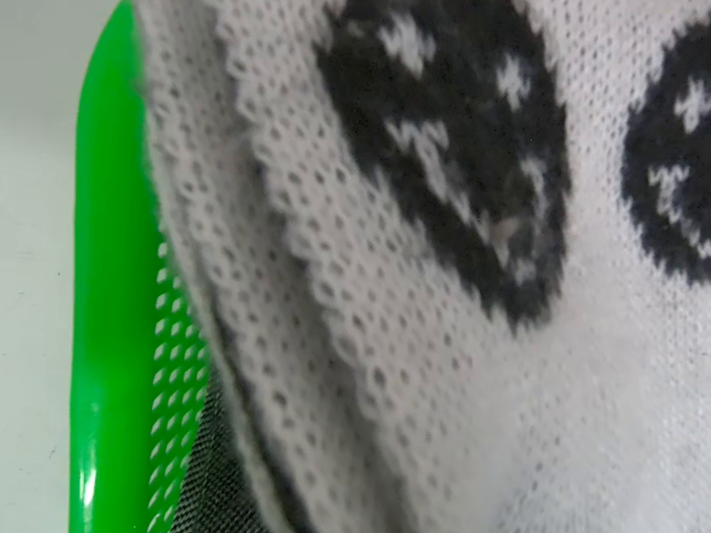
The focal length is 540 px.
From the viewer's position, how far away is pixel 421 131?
83 mm

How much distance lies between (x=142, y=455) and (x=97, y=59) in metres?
0.107

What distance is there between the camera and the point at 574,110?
106 millimetres

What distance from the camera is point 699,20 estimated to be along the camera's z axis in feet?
0.369

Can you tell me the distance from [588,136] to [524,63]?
22mm

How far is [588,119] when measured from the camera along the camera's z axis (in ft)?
0.353

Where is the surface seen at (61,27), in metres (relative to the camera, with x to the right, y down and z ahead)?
(-0.115, -0.091, 0.230)

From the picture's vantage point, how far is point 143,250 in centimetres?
16.6

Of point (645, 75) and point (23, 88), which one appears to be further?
point (23, 88)

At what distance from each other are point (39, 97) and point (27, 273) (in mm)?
67

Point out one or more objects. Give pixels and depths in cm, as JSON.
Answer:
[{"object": "basket", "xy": [99, 347], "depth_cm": 16.8}]

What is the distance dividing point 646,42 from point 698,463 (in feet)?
0.329

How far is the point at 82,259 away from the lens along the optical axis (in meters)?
0.164

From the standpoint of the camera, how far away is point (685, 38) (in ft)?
0.366

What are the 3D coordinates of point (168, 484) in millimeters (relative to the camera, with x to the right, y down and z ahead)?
(-56, 63, 181)

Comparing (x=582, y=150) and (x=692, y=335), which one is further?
(x=692, y=335)

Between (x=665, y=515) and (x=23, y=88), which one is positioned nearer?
(x=665, y=515)

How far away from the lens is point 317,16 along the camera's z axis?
0.260 ft
